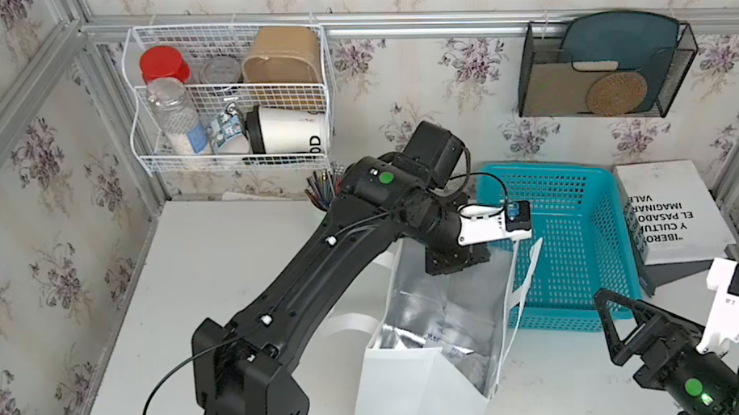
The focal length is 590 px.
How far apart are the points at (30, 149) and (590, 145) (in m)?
0.98
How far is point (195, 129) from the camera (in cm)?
93.1
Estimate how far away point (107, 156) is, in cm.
108.0
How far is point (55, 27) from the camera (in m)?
0.92
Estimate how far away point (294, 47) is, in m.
0.91
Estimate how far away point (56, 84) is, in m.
0.87
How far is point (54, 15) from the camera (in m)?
0.92
